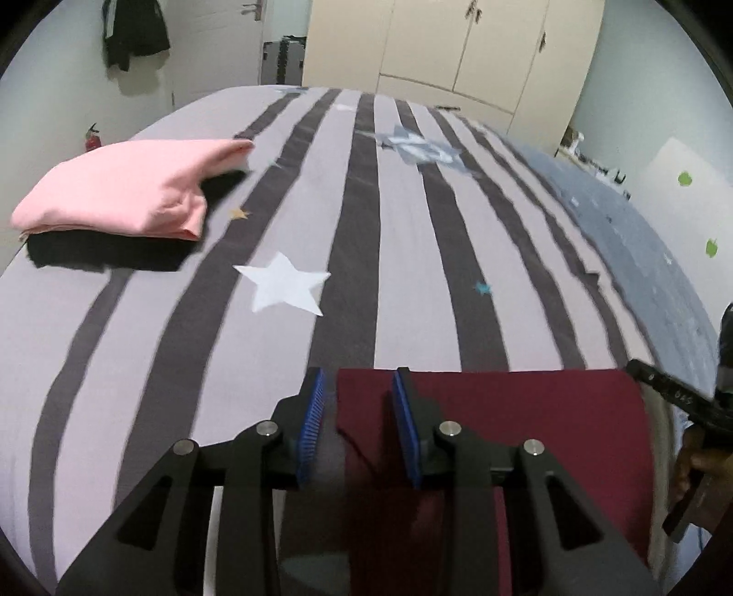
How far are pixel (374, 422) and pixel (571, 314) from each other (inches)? Approximately 9.4 inches.
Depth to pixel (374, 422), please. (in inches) Approximately 5.7 inches.
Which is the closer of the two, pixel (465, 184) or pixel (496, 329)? Pixel (496, 329).
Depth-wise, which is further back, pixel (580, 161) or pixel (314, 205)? Pixel (580, 161).
